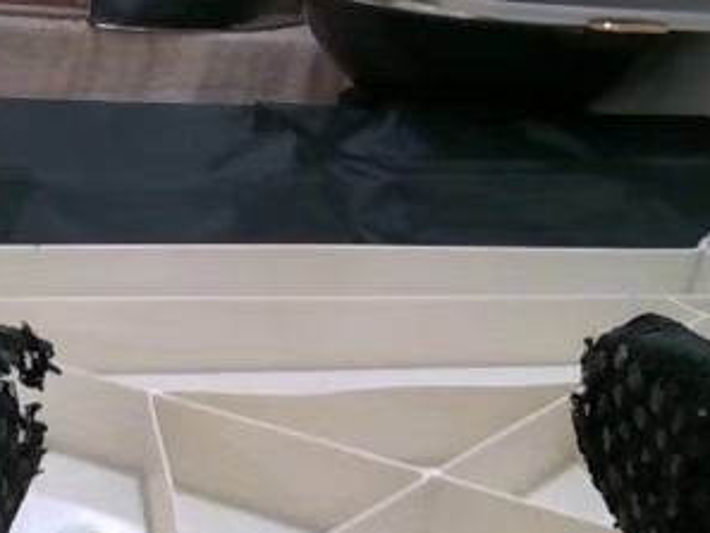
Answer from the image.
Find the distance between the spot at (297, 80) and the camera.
113.9 cm
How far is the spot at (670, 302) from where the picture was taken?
46.8 cm
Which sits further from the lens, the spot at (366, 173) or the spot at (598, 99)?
the spot at (598, 99)
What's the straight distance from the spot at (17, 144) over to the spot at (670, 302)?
43.3 cm
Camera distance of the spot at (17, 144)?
65.3 cm
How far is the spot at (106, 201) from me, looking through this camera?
56.5 cm
